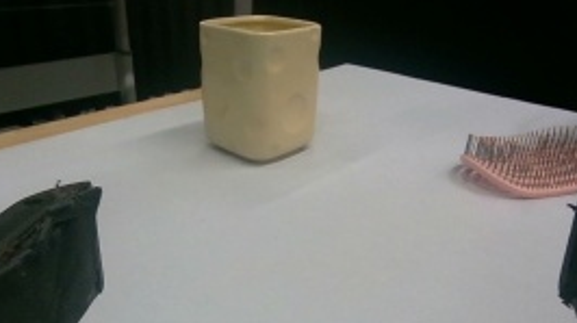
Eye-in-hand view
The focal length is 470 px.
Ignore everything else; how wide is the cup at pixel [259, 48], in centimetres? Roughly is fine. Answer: 10 cm, roughly.
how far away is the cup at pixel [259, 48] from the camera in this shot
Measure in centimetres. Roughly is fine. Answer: 35 cm or so.
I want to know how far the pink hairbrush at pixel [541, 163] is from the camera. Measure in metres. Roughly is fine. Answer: Roughly 0.39 m.
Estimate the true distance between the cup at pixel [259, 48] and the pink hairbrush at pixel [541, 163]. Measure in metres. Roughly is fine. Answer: Straight line: 0.25 m.
